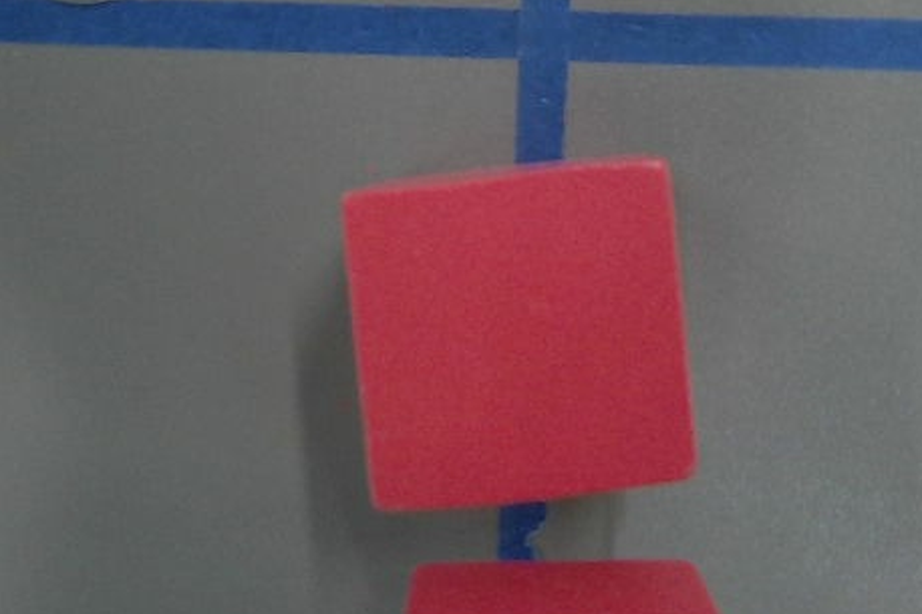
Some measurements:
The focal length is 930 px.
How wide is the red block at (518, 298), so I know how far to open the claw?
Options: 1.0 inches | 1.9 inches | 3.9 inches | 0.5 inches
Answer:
1.9 inches
